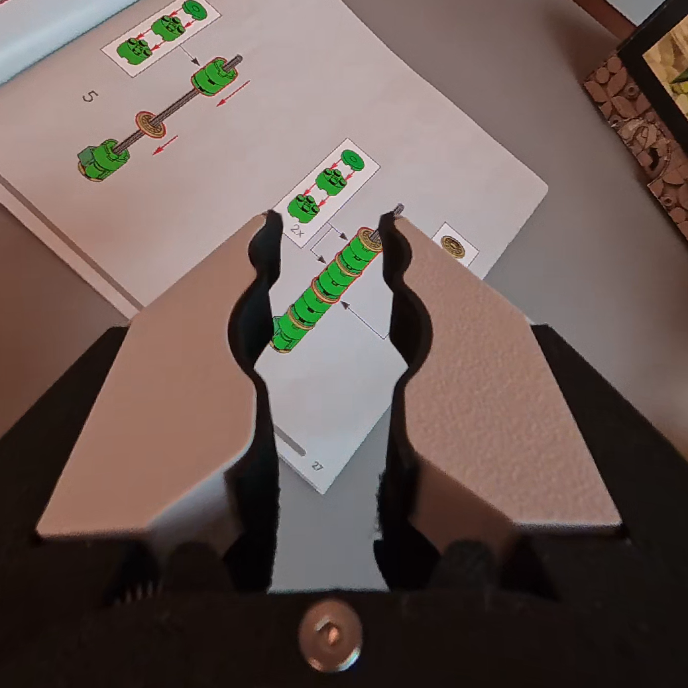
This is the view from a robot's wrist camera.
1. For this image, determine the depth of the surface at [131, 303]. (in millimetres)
193
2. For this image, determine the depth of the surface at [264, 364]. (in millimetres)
201
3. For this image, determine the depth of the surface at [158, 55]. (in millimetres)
208
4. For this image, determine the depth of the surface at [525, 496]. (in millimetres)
70
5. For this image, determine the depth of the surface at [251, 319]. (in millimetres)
102
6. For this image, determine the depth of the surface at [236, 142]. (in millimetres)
213
